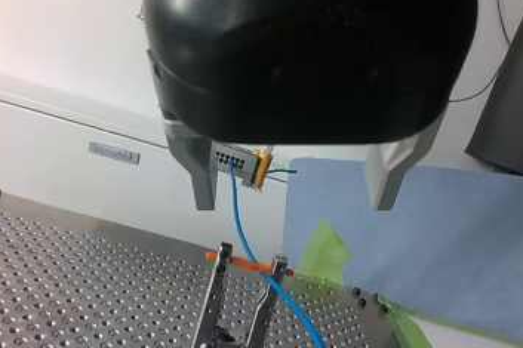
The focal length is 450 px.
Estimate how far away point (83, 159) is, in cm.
104.6
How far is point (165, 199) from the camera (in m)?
1.07
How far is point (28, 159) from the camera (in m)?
1.05
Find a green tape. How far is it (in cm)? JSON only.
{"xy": [326, 255], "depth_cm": 64.1}
